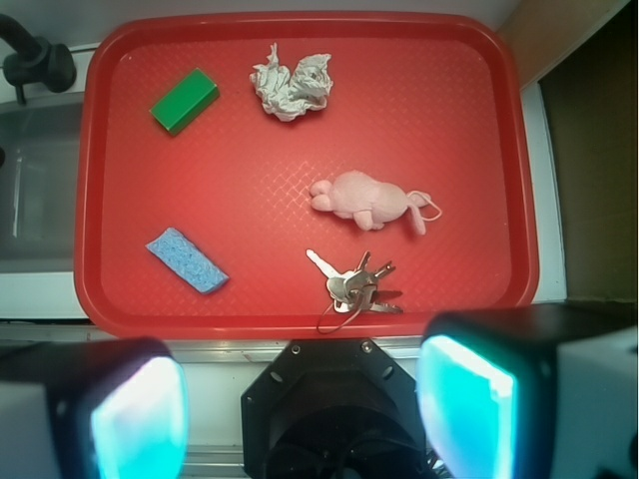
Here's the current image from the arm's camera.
Now determine: point column 533, row 112 or point column 355, row 448, which is farther from the camera?
Point column 533, row 112
Next, the distance between point column 451, row 76 and the keys at column 354, row 285.
22.7 centimeters
From this vantage point, how far off is the keys at column 354, row 285?
28.7 centimeters
How far into the scene is point column 162, row 284, counting from the camera?
29.2 centimeters
Judge whether point column 328, row 187 lies more than 50 centimeters away from the camera.
No
How far into the scene is point column 590, row 80, counting from the camera?
25.9 centimeters
